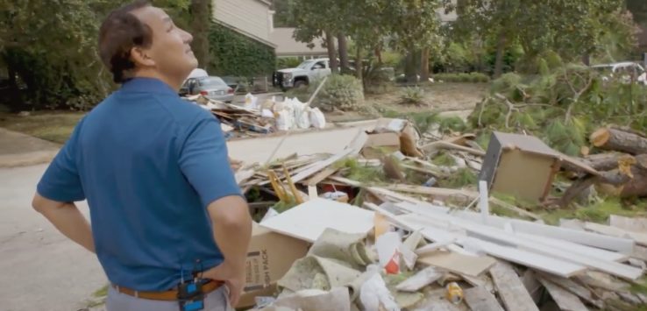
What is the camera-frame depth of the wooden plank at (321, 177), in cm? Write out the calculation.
Edges: (306, 185), (335, 167)
Physical size parallel to the image plane ≈ 33.9 cm
Size in the image = √((335 − 306)² + (185 − 167)²) = 34 px
Focal length ≈ 620 px
Depth = focal length × physical size ÷ size in the image = 620 × 33.9 ÷ 34 = 618.2 cm
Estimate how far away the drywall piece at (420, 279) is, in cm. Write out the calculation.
Edges: (398, 290), (439, 268)
Physical size parallel to the image plane ≈ 27.3 cm
Size in the image = √((439 − 398)² + (290 − 268)²) = 47 px
Depth = focal length × physical size ÷ size in the image = 620 × 27.3 ÷ 47 = 360.1 cm
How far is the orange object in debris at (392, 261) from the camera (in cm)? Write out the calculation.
Edges: (395, 250), (395, 274)
Physical size parallel to the image plane ≈ 14.4 cm
Size in the image = 274 − 250 = 24 px
Depth = focal length × physical size ÷ size in the image = 620 × 14.4 ÷ 24 = 372.0 cm
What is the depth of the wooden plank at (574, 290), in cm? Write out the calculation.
Edges: (536, 272), (602, 305)
Physical size parallel to the image plane ≈ 43.6 cm
Size in the image = √((602 − 536)² + (305 − 272)²) = 74 px
Depth = focal length × physical size ÷ size in the image = 620 × 43.6 ÷ 74 = 365.3 cm
